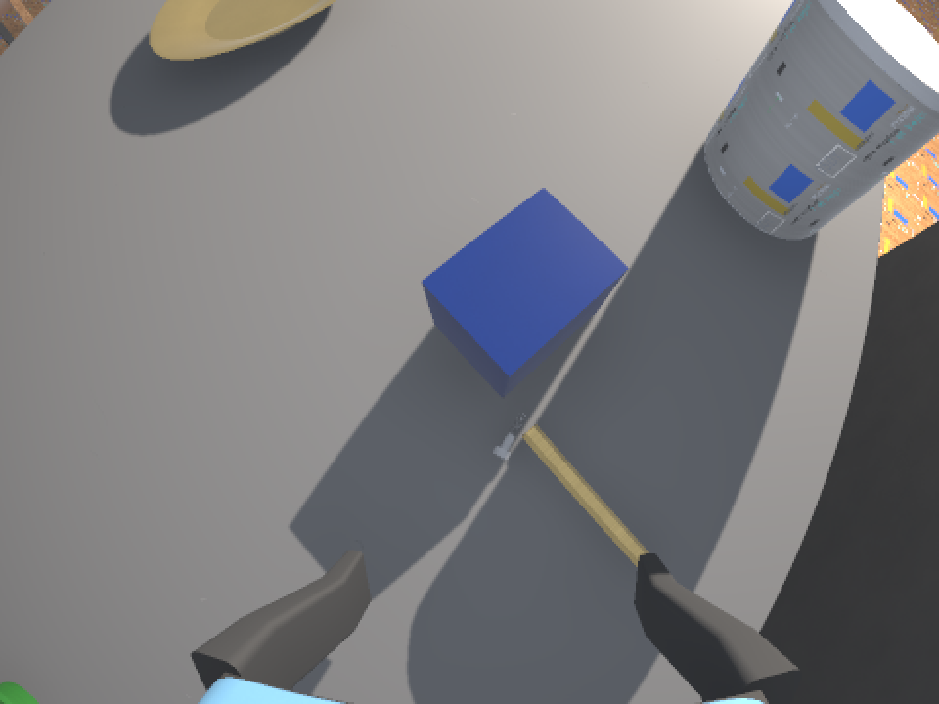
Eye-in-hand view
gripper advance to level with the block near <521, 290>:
0.012 m
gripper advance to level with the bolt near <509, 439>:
0.034 m
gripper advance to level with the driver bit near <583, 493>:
0.029 m
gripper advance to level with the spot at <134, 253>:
0.045 m
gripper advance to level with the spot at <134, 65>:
0.087 m
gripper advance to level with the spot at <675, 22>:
0.128 m
